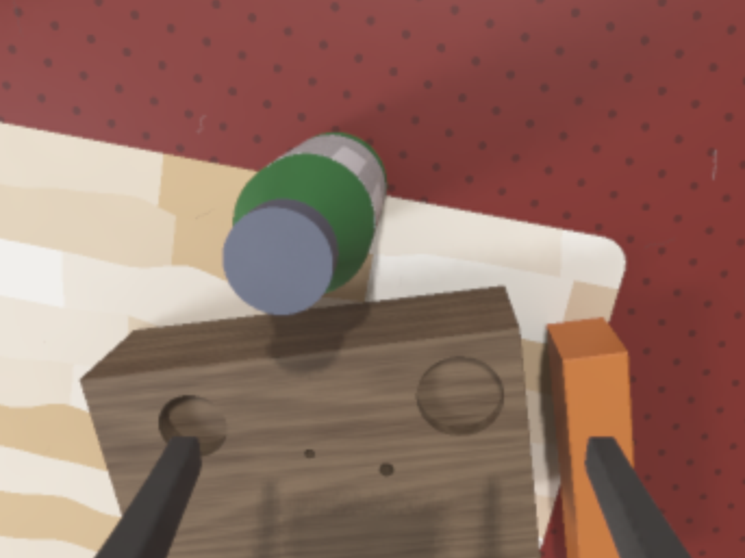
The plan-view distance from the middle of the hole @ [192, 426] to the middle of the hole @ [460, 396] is 11 cm.
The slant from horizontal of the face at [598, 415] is 0°.
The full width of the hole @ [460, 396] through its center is 4 cm.
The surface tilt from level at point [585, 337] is 90°.
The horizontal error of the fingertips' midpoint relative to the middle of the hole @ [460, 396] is 5 cm.
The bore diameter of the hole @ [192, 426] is 3 cm.
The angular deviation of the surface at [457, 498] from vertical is 90°.
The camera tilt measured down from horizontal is 73°.
